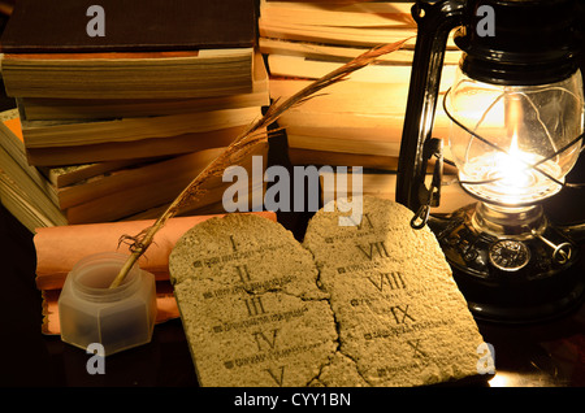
Pixel (14, 273) appears at a camera distance of 0.761 metres.
Measured from the camera, the small jar at (107, 304) is 0.674 metres away.
Between pixel (14, 273) and pixel (174, 27), the distance is 0.186 metres.
The image puts the feather pen at (245, 147) at a depth of 0.722 metres.
The depth of pixel (174, 27) is 0.748 metres.
The distance from the camera to pixel (299, 3) is 0.796 metres.
